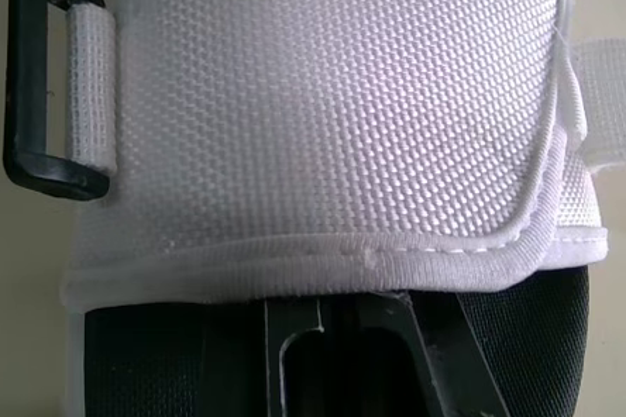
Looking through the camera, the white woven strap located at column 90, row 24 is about 77 millimetres away.
